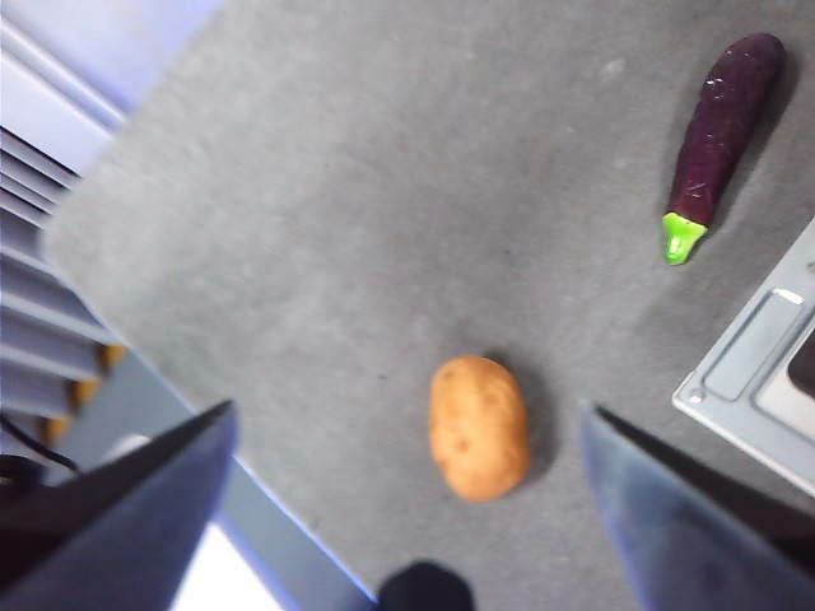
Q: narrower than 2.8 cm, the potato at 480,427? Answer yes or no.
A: No
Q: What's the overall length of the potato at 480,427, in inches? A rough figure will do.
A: It measures roughly 4 in.
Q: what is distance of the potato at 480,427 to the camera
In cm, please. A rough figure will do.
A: Approximately 34 cm.
